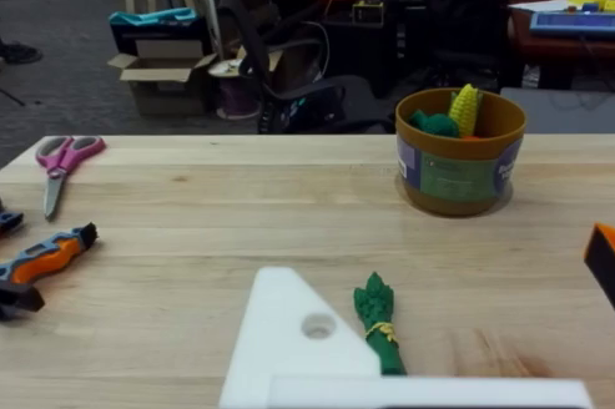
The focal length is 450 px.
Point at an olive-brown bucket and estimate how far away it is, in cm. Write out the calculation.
Position in the image: (455, 170)
Opposite edges: (398, 152), (517, 152)
Apparent size = 517 - 398 = 119 px
True size: about 12.1 cm
Distance from the camera = focal length * true size / apparent size = 450 * 12.1 / 119 = 45.8 cm
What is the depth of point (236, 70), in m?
2.609
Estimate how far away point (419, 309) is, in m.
0.389
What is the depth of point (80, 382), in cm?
33.6
